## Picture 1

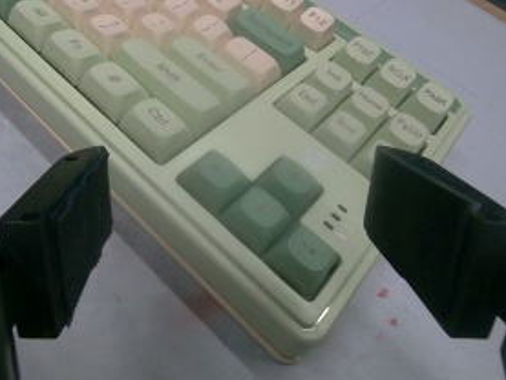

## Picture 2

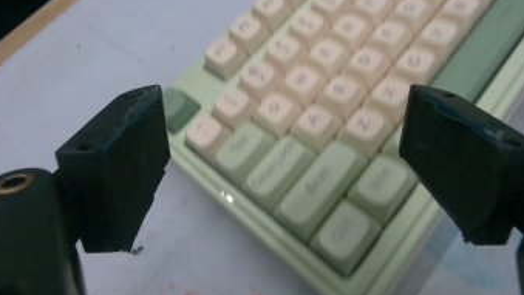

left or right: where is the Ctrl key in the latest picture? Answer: right
